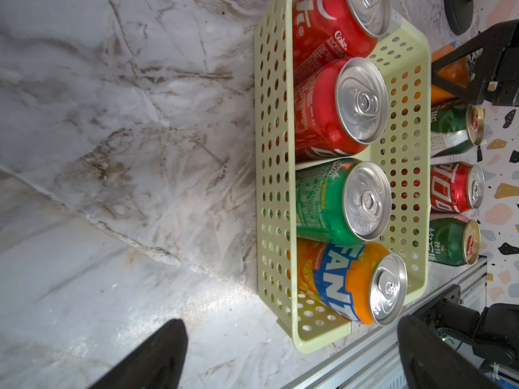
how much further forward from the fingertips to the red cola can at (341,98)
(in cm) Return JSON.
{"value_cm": 9.9}
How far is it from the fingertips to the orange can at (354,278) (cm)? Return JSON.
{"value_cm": 8.8}
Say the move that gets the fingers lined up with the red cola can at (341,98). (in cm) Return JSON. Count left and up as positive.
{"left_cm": -3.4, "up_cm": 8.0}
